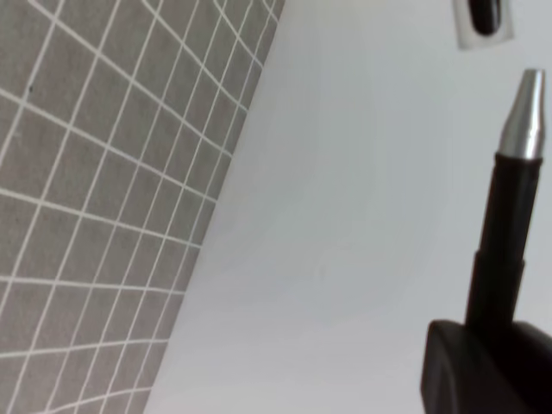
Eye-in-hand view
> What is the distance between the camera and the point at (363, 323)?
402mm
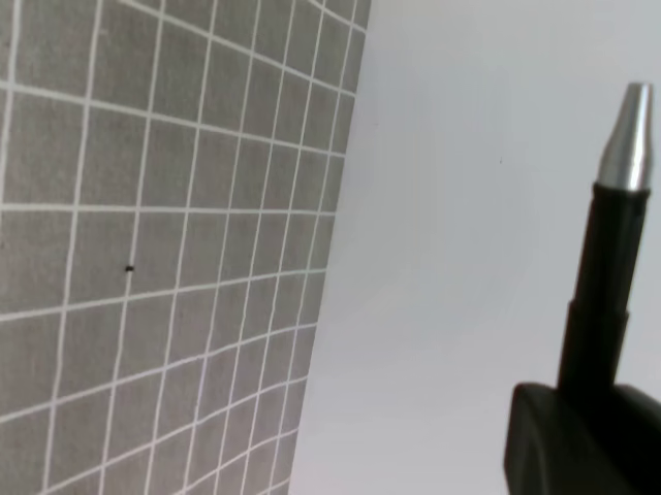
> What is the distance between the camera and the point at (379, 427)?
461mm
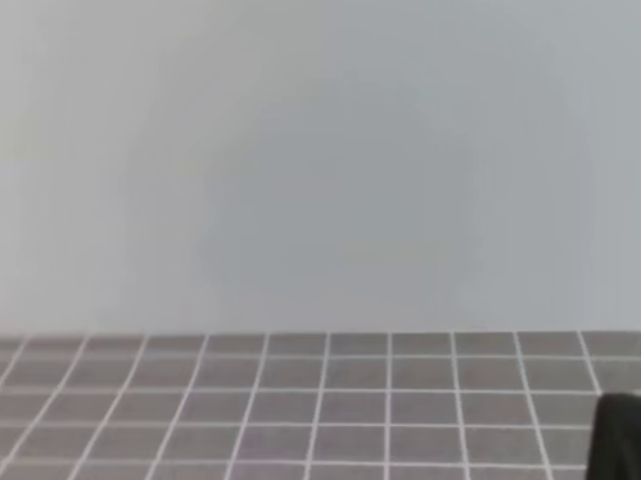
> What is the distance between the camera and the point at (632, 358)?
569mm
